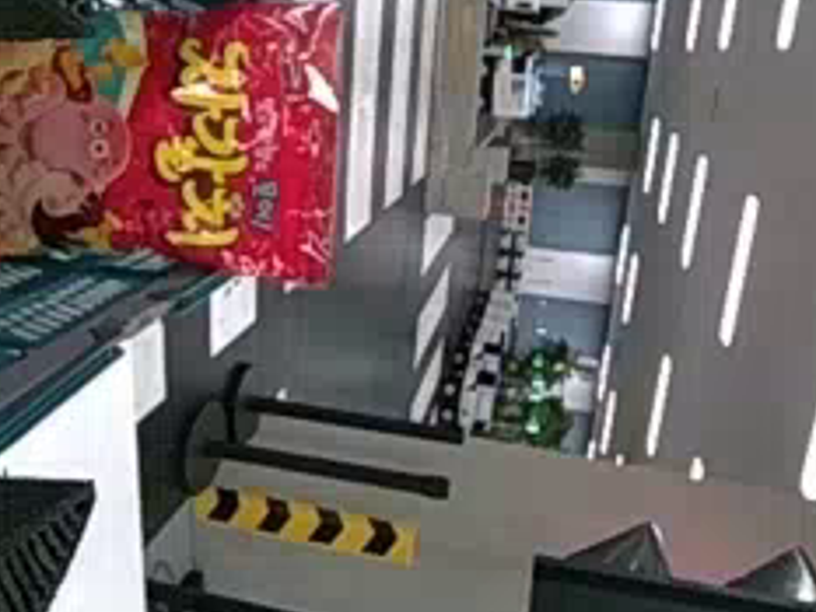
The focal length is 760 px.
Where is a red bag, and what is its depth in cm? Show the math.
Location: (145, 134)
Opposite edges: (143, 15), (143, 246)
Span in the image = 246 - 15 = 231 px
Actual span: about 13.9 cm
Depth = focal length * actual span / span in the image = 760 * 13.9 / 231 = 45.7 cm
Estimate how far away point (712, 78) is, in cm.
822.3
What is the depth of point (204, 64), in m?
0.442
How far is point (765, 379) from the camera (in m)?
5.147
